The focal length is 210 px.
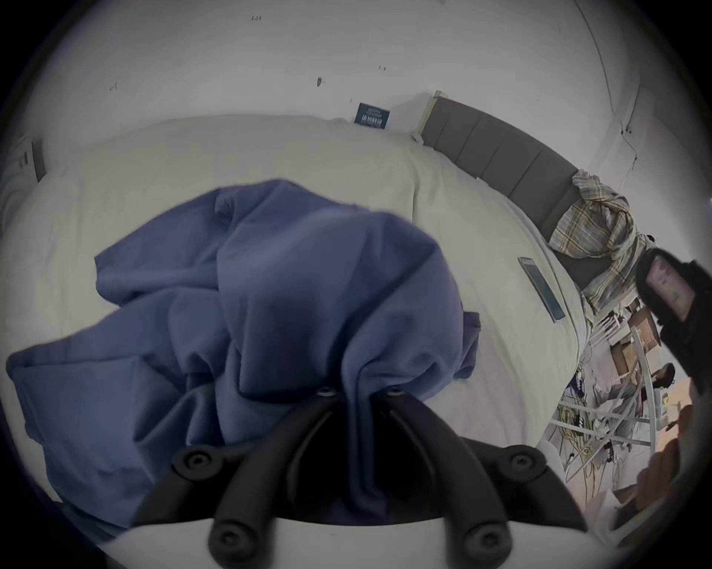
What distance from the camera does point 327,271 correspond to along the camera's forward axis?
0.304ft

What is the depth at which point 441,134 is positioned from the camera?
0.80 metres

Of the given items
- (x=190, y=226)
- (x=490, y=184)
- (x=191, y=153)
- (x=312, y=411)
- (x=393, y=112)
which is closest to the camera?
(x=312, y=411)

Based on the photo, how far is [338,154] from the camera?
39.9 cm

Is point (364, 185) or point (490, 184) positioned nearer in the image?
point (364, 185)

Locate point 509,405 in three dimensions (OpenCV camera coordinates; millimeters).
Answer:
(164, 129, 163)

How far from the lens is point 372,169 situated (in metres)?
0.38

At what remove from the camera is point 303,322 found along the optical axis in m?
0.09

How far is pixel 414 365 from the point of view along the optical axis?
0.10 metres

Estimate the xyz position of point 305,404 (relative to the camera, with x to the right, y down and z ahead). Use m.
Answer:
(-0.021, 0.050, 0.077)

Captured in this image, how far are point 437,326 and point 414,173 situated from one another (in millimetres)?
447

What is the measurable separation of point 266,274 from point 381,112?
117.7 cm

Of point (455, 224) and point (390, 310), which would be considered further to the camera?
point (455, 224)

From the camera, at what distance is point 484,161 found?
2.114 feet

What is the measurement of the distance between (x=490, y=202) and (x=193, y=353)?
709 mm

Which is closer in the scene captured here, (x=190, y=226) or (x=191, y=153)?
(x=190, y=226)

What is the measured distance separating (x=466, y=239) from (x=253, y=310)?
0.35 meters

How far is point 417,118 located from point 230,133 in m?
1.00

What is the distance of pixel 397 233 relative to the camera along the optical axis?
0.338 ft

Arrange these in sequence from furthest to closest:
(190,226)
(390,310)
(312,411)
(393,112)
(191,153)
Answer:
(393,112), (191,153), (190,226), (390,310), (312,411)

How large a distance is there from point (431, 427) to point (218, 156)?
443 mm

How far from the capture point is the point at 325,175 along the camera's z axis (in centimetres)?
31.8

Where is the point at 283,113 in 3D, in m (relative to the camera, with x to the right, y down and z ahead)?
(-0.324, -0.763, 0.701)
